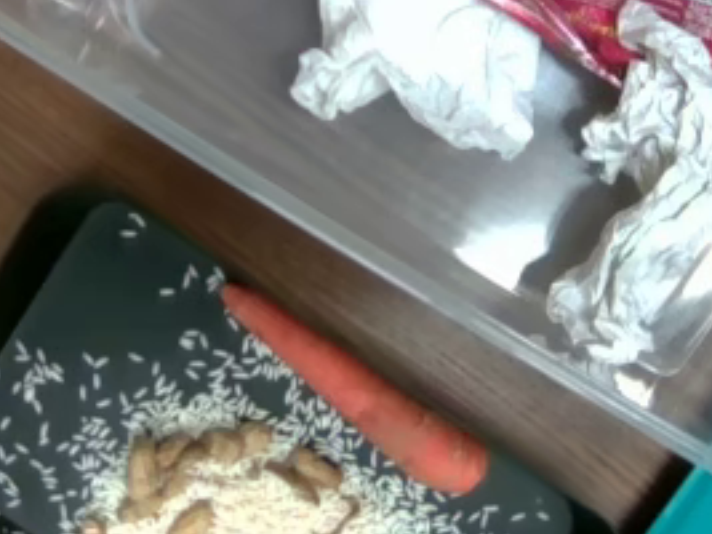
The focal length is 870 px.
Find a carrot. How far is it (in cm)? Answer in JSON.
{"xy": [425, 444], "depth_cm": 34.4}
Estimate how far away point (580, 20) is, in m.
0.312
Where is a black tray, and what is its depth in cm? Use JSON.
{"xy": [100, 292], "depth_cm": 37.3}
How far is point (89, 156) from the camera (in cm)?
37.3
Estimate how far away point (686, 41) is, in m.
0.305
